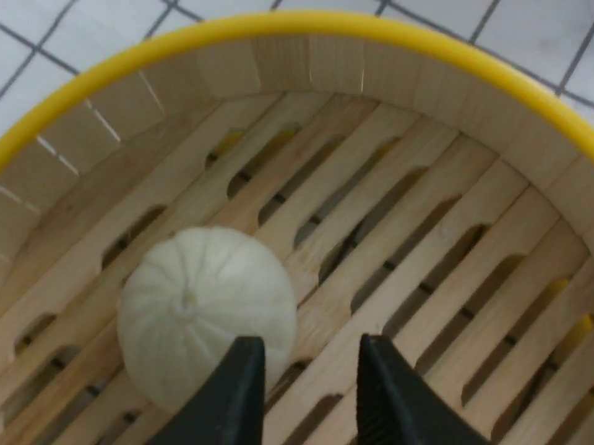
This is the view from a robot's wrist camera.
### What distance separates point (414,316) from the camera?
18.4 centimeters

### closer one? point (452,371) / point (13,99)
point (452,371)

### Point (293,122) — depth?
20.2 centimeters

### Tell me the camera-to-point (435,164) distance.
19.5 centimeters

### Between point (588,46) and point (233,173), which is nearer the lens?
point (233,173)

